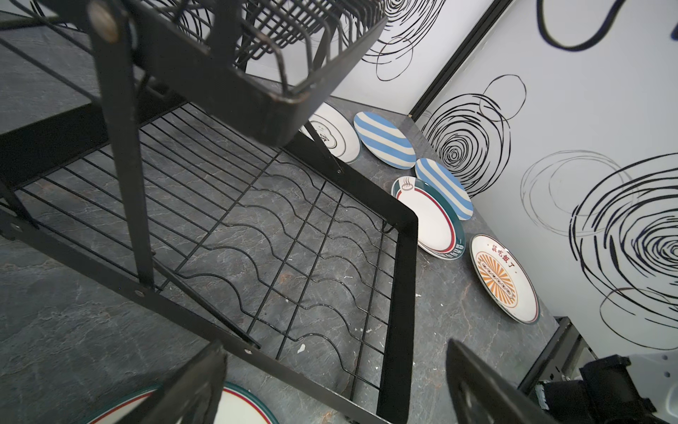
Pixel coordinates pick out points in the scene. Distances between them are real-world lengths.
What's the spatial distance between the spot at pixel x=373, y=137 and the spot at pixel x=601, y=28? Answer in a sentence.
It comes to 0.523 metres.

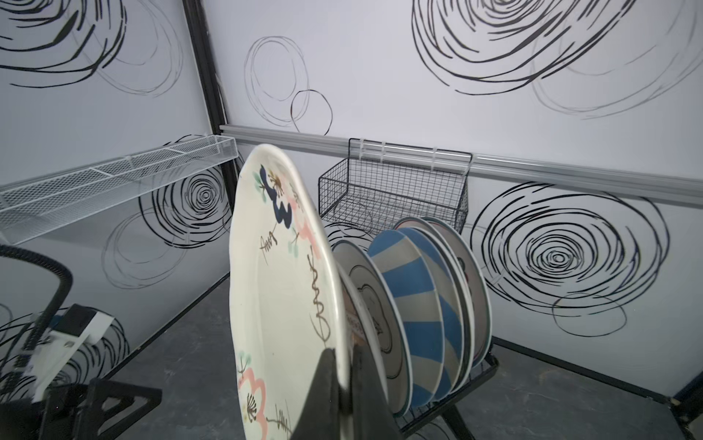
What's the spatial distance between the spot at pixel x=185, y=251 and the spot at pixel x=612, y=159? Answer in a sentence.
It comes to 0.988 metres.

